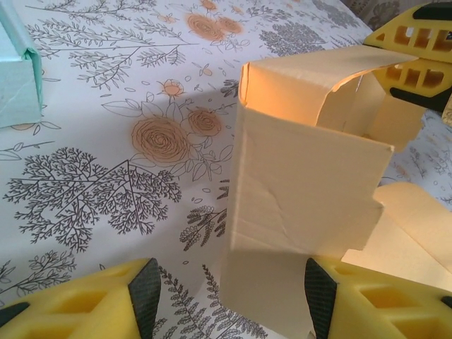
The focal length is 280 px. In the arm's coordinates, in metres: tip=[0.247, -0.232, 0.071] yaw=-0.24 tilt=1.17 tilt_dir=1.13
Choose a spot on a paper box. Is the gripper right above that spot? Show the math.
Paper box: at (320, 130)
Where the gripper would land: (184, 307)
Offset right in the picture ≈ 0.004 m
Offset up in the picture ≈ 0.023 m
Picture right, in the arm's axes = (cos(yaw), sin(yaw)) = (cos(-0.24), sin(-0.24)) = (0.971, -0.238)
Picture up, in the arm's axes = (-sin(yaw), cos(yaw)) = (0.238, 0.971)
Move = offset right × picture right + offset up × picture up = 0.004 × (0.971, -0.238) + 0.023 × (0.238, 0.971) = (0.009, 0.021) m
Goal = tip + move = (0.247, -0.232) + (0.009, 0.021) = (0.256, -0.211) m
Length of the move = √(0.009² + 0.021²) = 0.023 m
Lined up (within 0.02 m)? 0.023 ≥ 0.02, so no
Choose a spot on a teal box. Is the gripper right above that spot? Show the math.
Teal box: at (21, 68)
Where the gripper would land: (184, 307)
Offset right in the picture ≈ -0.099 m
Offset up in the picture ≈ 0.086 m
Picture right, in the arm's axes = (cos(yaw), sin(yaw)) = (cos(-0.24), sin(-0.24)) = (0.971, -0.238)
Picture up, in the arm's axes = (-sin(yaw), cos(yaw)) = (0.238, 0.971)
Move = offset right × picture right + offset up × picture up = -0.099 × (0.971, -0.238) + 0.086 × (0.238, 0.971) = (-0.076, 0.107) m
Goal = tip + move = (0.247, -0.232) + (-0.076, 0.107) = (0.171, -0.125) m
Length of the move = √((-0.076)² + 0.107²) = 0.131 m
Lined up (within 0.02 m)? 0.131 ≥ 0.02, so no
